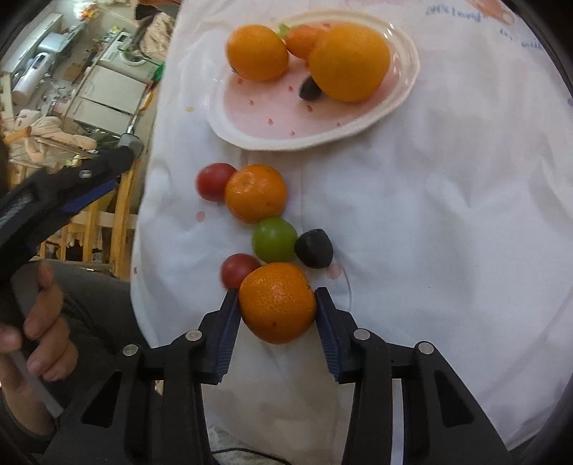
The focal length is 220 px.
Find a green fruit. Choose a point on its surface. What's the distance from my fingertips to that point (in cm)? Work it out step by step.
Where the fingertips would meet: at (279, 298), depth ≈ 12.9 cm
Green fruit: at (274, 240), depth ≈ 13.8 cm
Ahead = object depth - fingertip depth = 13.8 - 12.9 = 0.9 cm
Right of the fingertips ≈ -0.3 cm
Down from the fingertips ≈ -3.5 cm
Straight-line distance = √(ahead² + right² + down²) = √(0.9² + (-0.3)² + (-3.5)²) = 3.6 cm
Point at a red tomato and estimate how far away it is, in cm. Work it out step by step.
Position in the image: (238, 270)
Edge pixels: (222, 284), (250, 255)
Span in the image = √((250 - 222)² + (284 - 255)²) = 40 px
Actual span ≈ 2.9 cm
Distance = focal length · actual span / span in the image = 220 · 2.9 / 40 = 15.9 cm
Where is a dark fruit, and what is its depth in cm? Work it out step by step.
Position in the image: (314, 249)
Edge pixels: (307, 232), (321, 269)
Span in the image = √((321 - 307)² + (269 - 232)²) = 40 px
Actual span ≈ 2.4 cm
Distance = focal length · actual span / span in the image = 220 · 2.4 / 40 = 13.2 cm
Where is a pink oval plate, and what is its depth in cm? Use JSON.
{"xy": [265, 123], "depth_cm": 17.8}
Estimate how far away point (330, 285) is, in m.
0.133
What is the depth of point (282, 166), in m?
0.161
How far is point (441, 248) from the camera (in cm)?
9.9
